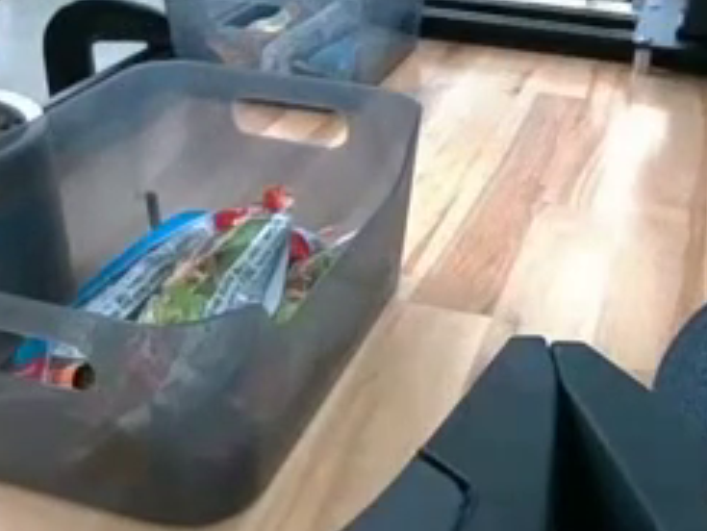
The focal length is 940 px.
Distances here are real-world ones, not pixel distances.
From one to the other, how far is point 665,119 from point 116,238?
0.366 meters

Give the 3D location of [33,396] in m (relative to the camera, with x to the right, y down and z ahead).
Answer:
(-0.095, 0.039, 0.298)

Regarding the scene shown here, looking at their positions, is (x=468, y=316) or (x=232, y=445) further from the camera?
(x=468, y=316)

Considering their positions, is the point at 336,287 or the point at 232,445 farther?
the point at 336,287

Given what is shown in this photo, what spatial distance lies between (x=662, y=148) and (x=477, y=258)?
0.613ft

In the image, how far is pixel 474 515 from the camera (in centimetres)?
6.5

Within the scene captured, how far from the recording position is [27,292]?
1.300 ft

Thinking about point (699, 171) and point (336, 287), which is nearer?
point (336, 287)

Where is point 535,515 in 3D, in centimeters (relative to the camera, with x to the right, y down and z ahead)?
(1.3, 1.7, 6.5)

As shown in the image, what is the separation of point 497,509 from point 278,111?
0.395m

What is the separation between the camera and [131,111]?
43.3 cm

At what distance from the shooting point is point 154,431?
28.8 centimetres

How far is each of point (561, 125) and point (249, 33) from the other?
0.210 meters

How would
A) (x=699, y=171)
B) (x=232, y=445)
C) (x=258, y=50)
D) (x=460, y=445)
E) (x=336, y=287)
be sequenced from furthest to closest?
(x=258, y=50), (x=699, y=171), (x=336, y=287), (x=232, y=445), (x=460, y=445)

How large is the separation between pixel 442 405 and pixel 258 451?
0.263ft

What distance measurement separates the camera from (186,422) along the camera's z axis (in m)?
0.286

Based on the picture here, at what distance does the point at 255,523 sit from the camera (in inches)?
12.08

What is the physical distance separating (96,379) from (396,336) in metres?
0.143

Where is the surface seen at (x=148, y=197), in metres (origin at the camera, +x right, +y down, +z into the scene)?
(-0.095, -0.032, 0.456)

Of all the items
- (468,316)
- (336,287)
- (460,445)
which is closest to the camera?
(460,445)

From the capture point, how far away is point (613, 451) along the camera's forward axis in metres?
0.074

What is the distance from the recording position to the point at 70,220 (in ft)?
1.354

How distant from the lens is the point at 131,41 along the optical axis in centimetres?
66.6
